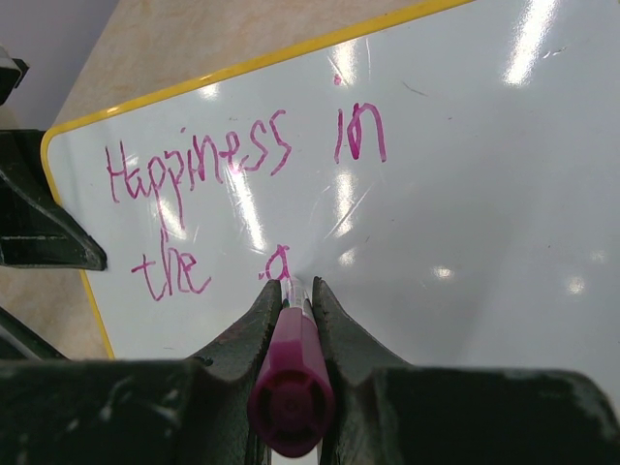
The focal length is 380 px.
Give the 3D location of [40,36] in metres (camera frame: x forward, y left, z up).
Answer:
(0.661, 0.475, 0.351)

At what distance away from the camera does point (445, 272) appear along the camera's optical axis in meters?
0.183

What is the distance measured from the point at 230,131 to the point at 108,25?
673mm

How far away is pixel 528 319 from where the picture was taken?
173mm

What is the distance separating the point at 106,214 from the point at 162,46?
0.430 meters

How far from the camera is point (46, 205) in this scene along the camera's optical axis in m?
0.280

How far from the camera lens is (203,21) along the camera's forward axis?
55.8 centimetres

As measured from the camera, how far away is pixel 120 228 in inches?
10.62

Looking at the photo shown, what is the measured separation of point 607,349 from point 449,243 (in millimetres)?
79

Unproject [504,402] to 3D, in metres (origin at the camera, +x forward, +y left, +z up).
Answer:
(0.041, -0.021, -0.018)

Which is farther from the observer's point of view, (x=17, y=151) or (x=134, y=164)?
(x=17, y=151)

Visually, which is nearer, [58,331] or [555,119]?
[555,119]

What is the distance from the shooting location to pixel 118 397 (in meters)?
0.041

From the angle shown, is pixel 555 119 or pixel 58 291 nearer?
pixel 555 119

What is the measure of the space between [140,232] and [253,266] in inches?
3.59

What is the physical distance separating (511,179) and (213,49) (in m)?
0.485

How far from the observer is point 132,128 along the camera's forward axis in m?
0.239

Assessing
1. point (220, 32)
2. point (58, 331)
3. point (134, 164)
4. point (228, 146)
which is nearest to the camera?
point (228, 146)

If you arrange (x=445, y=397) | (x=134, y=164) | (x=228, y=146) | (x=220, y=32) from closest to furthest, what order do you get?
(x=445, y=397) < (x=228, y=146) < (x=134, y=164) < (x=220, y=32)

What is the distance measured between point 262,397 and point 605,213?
0.154 meters

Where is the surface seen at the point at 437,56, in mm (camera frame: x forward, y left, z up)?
(161, -54, 76)

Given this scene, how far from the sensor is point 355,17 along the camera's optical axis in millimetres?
426

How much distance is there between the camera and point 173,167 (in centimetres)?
23.5
